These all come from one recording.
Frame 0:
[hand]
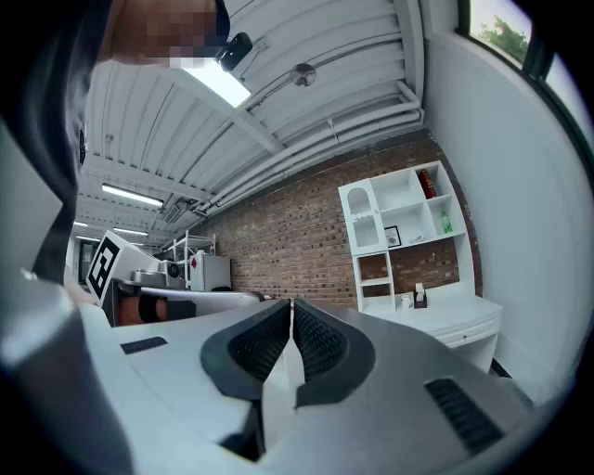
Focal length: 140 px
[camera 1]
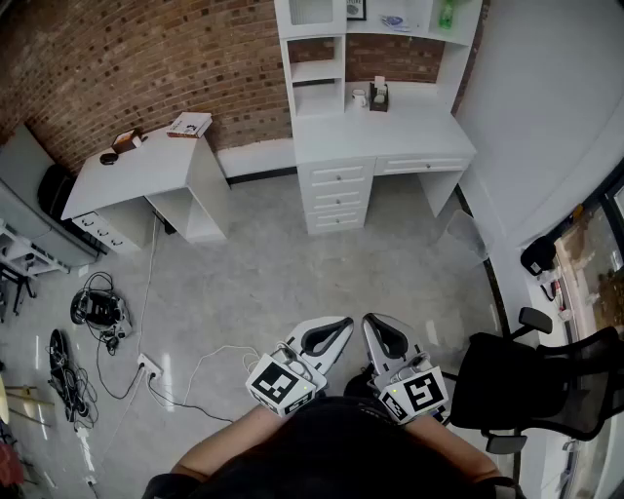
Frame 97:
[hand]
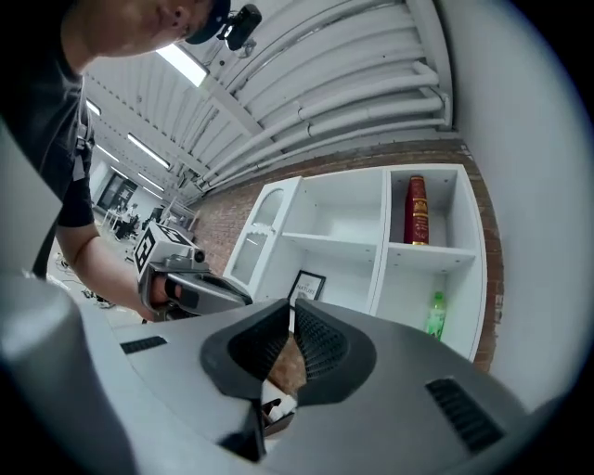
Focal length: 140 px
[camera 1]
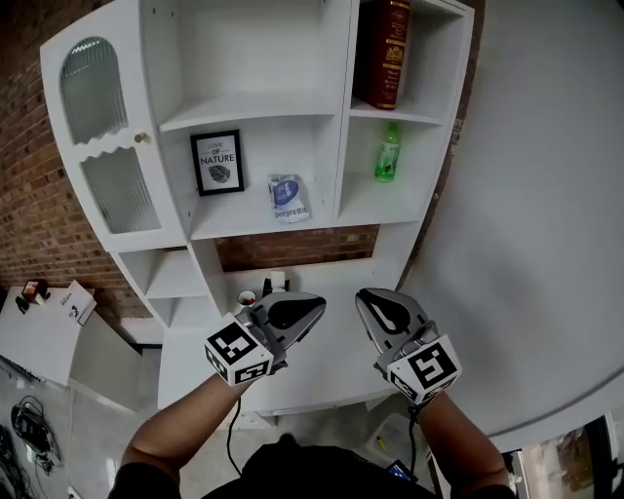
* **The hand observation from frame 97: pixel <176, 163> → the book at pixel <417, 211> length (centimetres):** 467
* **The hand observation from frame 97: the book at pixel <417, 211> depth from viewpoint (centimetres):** 36
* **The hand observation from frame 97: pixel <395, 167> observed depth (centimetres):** 45
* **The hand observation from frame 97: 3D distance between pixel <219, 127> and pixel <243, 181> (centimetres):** 92
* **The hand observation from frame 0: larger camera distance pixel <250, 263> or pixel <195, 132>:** pixel <250, 263>
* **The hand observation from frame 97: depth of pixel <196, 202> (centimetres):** 390
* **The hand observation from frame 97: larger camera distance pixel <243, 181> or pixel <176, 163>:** pixel <176, 163>
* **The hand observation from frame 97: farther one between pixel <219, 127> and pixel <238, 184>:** pixel <238, 184>
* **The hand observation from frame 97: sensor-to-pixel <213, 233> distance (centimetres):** 193
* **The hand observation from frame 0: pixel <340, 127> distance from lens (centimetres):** 125
